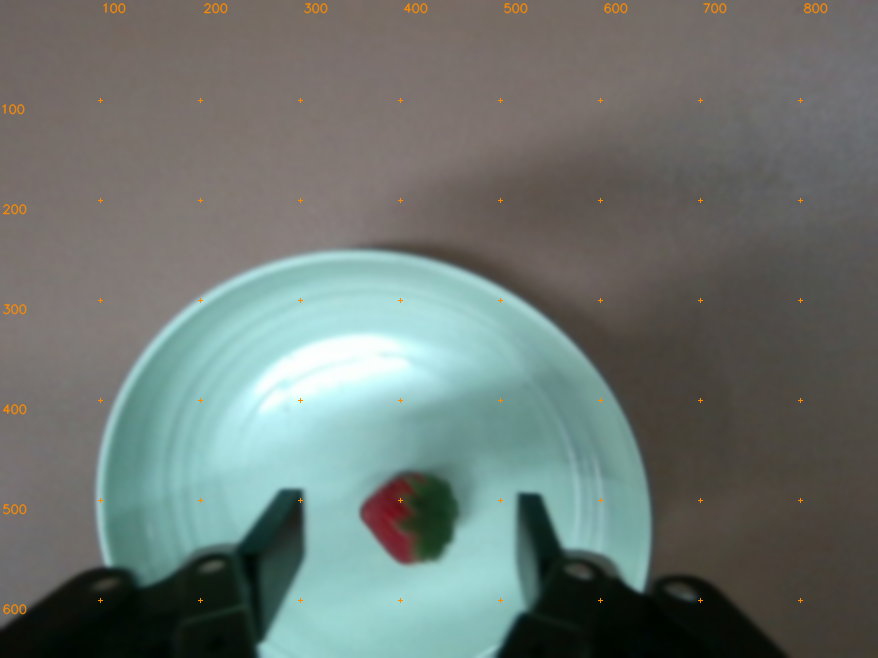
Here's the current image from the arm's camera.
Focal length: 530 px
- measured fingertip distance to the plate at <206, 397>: 10 cm
